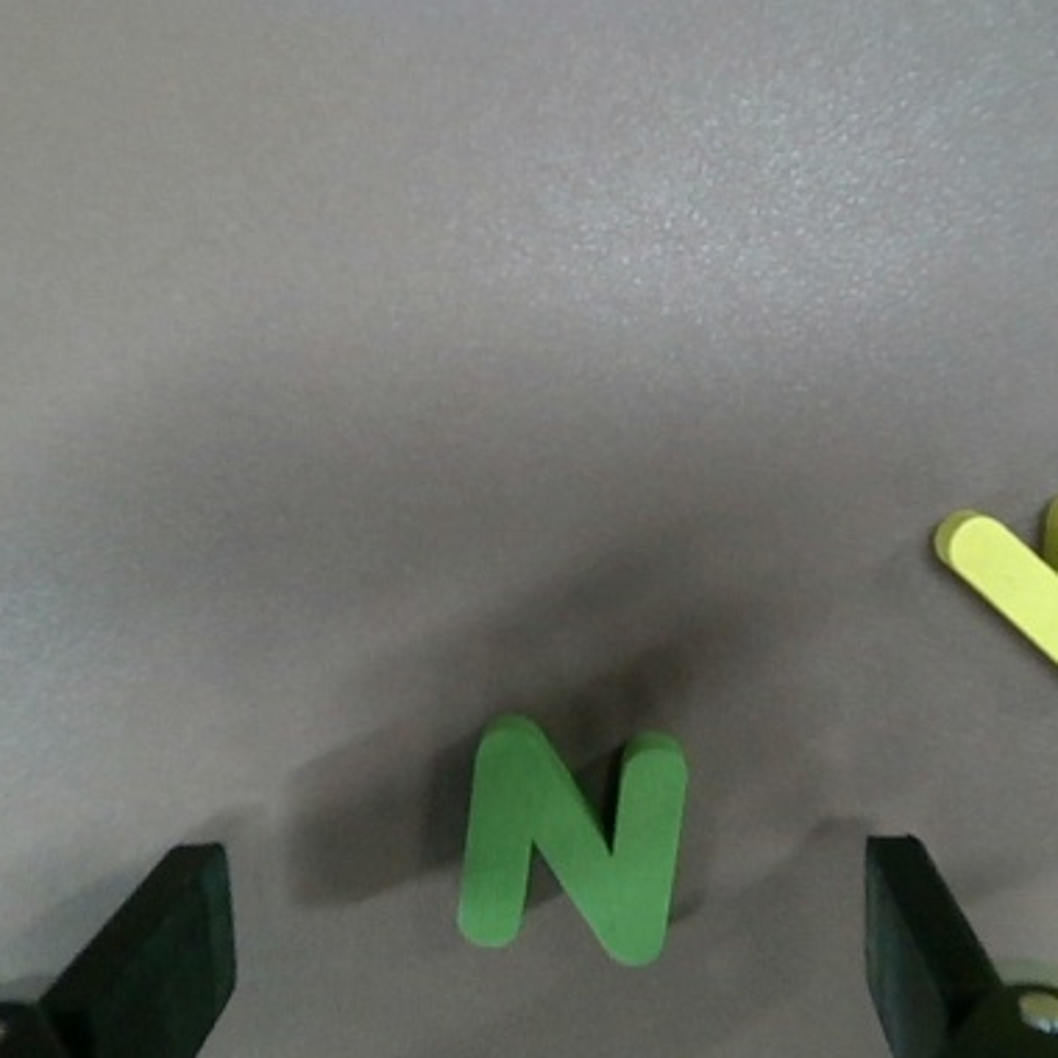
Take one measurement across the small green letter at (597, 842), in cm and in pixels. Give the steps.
Real size: about 2.9 cm
Edges: (470, 826), (677, 853)
Size in the image = sqrt((677 - 470)^2 + (853 - 826)^2) = 209 px
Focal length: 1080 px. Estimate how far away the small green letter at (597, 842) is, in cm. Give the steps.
Distance = focal length * real size / size in the image = 1080 * 2.9 / 209 = 15.0 cm
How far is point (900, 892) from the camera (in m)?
0.130
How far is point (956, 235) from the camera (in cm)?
14.7
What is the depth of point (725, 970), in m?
0.157
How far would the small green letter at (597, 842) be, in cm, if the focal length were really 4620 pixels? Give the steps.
Distance = focal length * real size / size in the image = 4620 * 2.9 / 209 = 64.1 cm
